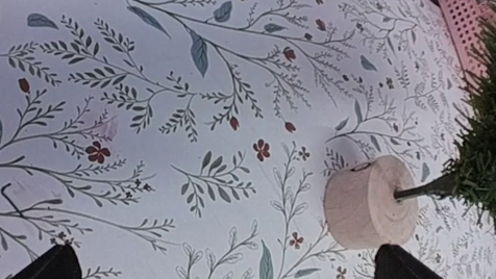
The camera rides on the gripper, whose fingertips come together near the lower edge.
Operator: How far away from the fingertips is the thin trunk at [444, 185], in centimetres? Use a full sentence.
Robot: The straight-line distance between the gripper tips and the thin trunk at [444, 185] is 21.5 centimetres.
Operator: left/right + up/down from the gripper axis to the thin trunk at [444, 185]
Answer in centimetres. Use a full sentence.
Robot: To center the thin trunk at [444, 185] on the tool axis, the gripper moves 16.6 centimetres to the right and 7.7 centimetres down.
